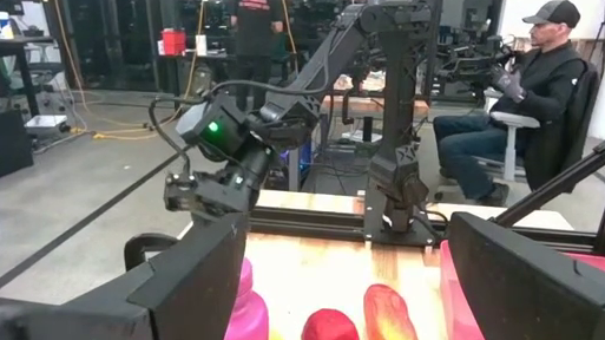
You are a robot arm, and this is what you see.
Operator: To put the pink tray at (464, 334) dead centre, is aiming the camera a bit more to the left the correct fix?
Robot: no
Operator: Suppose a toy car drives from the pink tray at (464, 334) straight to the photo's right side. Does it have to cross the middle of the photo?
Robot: no
